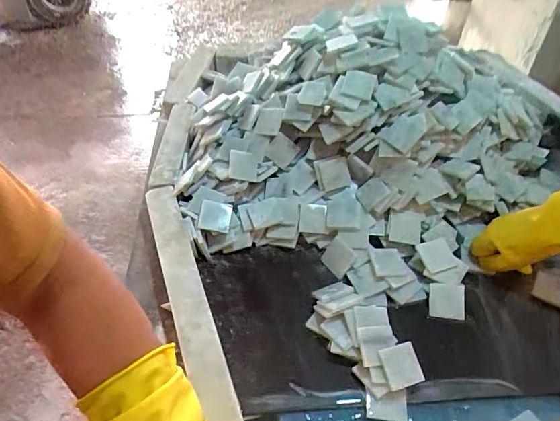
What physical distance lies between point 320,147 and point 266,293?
10.13 inches

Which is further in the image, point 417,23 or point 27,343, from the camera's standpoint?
point 27,343

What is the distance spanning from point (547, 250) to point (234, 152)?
0.471 meters

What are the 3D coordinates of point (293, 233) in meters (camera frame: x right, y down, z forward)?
(0.022, 0.037, 0.680)

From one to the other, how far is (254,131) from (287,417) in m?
0.438

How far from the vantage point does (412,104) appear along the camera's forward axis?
64.2 centimetres

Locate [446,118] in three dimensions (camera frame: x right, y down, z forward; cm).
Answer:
(25.0, -13.9, 63.3)

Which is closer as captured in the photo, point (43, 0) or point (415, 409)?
point (415, 409)

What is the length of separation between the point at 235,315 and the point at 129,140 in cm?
136.3

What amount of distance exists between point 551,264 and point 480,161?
18.7 cm

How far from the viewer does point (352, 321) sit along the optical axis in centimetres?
56.6

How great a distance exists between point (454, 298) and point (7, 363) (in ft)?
4.301

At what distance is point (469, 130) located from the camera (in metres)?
0.649

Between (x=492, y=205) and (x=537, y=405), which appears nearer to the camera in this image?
(x=537, y=405)

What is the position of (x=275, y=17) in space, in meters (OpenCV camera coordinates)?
(-0.013, -0.557, 1.218)

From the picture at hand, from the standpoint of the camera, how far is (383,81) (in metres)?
0.623

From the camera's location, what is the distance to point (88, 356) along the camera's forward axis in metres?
0.369

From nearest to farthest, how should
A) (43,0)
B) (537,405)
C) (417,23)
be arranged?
(537,405) < (417,23) < (43,0)

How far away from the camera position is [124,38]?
1.839 meters

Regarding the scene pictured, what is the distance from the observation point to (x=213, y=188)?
2.296ft

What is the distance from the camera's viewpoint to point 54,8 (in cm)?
180.0

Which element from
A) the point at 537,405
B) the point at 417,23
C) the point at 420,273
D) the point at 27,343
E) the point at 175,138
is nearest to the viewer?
the point at 537,405

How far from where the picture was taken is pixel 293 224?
0.686m
